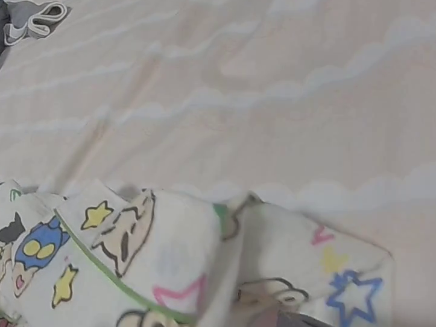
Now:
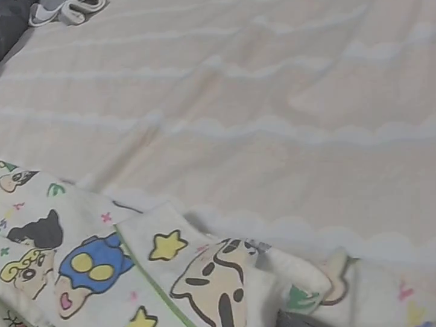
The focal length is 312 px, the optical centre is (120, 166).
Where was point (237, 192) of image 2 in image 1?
[174, 167]
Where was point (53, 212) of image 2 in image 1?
[16, 214]
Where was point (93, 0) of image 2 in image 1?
[56, 10]
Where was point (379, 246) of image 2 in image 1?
[308, 197]
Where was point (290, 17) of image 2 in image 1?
out of view
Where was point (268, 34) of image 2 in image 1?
[204, 9]
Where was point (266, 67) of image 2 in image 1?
[202, 41]
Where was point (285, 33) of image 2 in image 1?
[220, 4]
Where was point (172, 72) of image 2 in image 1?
[121, 65]
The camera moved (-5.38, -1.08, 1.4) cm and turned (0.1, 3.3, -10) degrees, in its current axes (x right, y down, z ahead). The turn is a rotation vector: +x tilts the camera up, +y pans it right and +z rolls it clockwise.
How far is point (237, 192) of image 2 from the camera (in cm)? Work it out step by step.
In image 1: (174, 167)
Lens distortion: too large to triangulate
Depth: about 19.8 cm
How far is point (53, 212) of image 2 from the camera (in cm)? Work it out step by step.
In image 1: (16, 214)
Lens distortion: small
With the camera's turn undone = (16, 214) rotated by (-0.1, -3.3, 10) degrees = (-11, 195)
Parallax in x = -11 - 53 = -64 px
Pixels from centre = -11 - 120 = -131 px
Depth = (focal length * move right - pixels from centre * move ahead) / parallax = (312 * (-5.38) - (-131) * 1.4) / (-64) = (-1678.56 - (-183.4)) / (-64) = -1495.16 / (-64) = 23.4 cm
